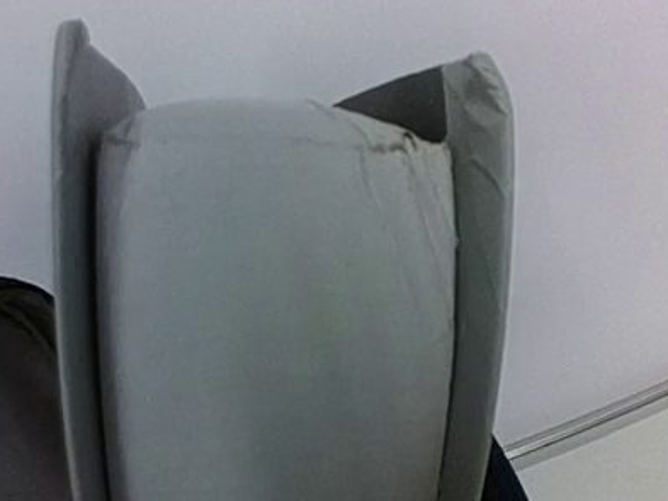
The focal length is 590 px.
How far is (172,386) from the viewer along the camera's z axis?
0.208 feet

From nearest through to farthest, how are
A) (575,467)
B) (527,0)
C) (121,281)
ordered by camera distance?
(121,281) → (527,0) → (575,467)

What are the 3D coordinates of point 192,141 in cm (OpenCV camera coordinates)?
(-1.6, -1.2, 6.4)

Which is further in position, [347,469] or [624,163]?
[624,163]

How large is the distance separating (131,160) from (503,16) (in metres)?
0.409

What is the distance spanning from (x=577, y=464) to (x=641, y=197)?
262mm

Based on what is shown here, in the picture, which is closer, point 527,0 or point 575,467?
point 527,0

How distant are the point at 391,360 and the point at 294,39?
0.370m

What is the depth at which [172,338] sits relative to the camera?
63 mm

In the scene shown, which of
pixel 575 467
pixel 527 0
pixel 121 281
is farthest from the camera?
pixel 575 467

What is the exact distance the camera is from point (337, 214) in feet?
0.223

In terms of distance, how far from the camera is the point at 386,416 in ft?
0.231

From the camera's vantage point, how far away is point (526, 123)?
440 mm

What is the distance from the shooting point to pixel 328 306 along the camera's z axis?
68mm

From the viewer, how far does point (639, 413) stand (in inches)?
21.41

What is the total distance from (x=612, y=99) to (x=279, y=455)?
46.5cm

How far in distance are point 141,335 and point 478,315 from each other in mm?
42

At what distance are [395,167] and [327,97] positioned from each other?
36.5cm

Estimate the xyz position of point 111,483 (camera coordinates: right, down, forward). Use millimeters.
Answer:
(-27, 28, 64)

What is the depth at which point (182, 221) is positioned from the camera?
6.3cm

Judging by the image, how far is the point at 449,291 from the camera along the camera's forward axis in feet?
0.239

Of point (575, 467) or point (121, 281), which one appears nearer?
point (121, 281)

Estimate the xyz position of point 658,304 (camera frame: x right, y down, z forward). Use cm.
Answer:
(32.8, 4.7, 52.9)
